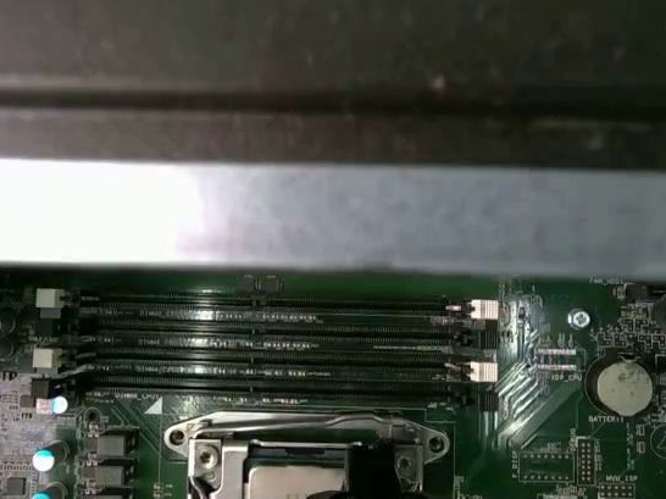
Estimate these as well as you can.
camera range to the coin battery at 619,387:
169 millimeters
the cpu at 292,481 camera range:
164 millimeters
camera depth of point 314,439:
171 millimeters
sensor-to-point 243,365 distance:
174 millimeters
point 156,20 observed depth:
30 millimeters
point 223,489 or point 226,104 nearer camera:
Point 226,104
